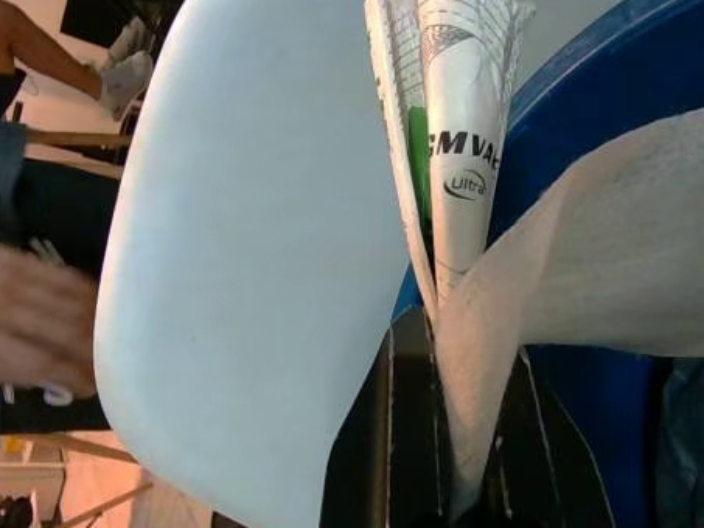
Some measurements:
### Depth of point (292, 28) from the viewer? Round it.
The depth is 0.28 m.

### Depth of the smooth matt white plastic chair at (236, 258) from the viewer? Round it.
The depth is 0.31 m.

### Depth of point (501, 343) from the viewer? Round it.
The depth is 0.07 m.

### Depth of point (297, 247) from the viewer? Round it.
The depth is 0.31 m.

